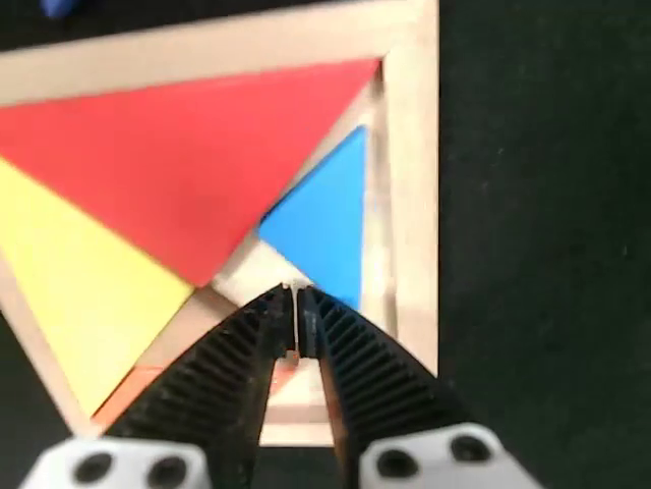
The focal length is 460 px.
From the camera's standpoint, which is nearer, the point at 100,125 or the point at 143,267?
the point at 100,125

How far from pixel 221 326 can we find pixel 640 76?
10.7 centimetres

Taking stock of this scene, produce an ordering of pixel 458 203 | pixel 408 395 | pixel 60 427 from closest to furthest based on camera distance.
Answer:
pixel 408 395 < pixel 458 203 < pixel 60 427

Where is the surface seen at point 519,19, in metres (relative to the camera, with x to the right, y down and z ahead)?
(0.040, -0.044, 0.093)

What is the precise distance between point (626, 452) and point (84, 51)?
0.198m

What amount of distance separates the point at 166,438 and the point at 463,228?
8.2 cm

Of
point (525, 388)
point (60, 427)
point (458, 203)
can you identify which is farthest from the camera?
point (60, 427)

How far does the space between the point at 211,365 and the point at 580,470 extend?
0.141 metres

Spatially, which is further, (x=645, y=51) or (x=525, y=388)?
(x=525, y=388)

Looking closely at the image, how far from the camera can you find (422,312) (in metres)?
0.127

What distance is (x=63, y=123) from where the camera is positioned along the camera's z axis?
0.347ft

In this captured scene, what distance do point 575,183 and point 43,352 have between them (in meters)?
0.159

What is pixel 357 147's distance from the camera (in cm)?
10.5

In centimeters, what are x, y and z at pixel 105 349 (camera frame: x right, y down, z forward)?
(-6.6, 3.4, 14.2)

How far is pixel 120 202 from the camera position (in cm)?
11.5

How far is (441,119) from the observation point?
104mm

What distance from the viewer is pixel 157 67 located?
0.098m

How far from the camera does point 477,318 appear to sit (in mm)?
131

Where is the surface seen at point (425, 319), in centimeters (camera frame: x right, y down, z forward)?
(2.9, 2.3, 12.8)

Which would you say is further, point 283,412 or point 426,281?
point 283,412

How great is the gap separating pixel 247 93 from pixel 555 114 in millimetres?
67

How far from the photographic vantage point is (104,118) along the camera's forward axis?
0.105 m

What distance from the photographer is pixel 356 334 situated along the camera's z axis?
11.0cm
